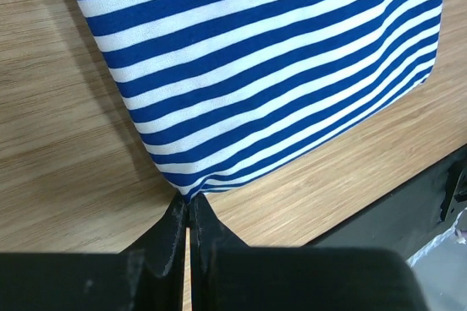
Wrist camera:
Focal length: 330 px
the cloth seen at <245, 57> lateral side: right
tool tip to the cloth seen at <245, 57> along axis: 2.7 cm
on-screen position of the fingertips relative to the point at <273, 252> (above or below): above
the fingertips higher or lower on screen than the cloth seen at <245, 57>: lower
